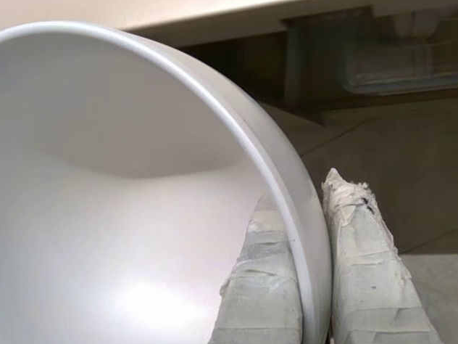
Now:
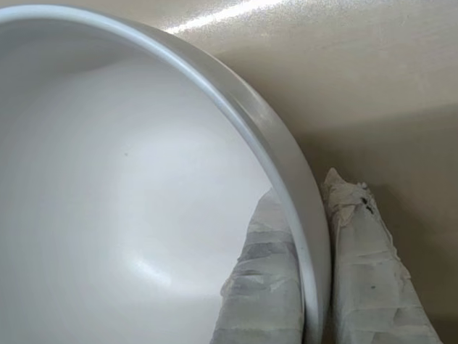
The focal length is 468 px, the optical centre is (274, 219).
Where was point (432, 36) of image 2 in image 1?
out of view
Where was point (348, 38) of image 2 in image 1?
out of view
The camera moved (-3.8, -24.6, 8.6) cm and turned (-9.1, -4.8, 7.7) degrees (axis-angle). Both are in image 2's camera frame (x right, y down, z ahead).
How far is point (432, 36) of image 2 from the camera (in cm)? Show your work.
In image 1: out of view, so can't triangulate
Depth by eye ≈ 12.3 cm
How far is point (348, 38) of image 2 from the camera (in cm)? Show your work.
In image 1: out of view, so can't triangulate
Depth by eye ≈ 13.1 cm
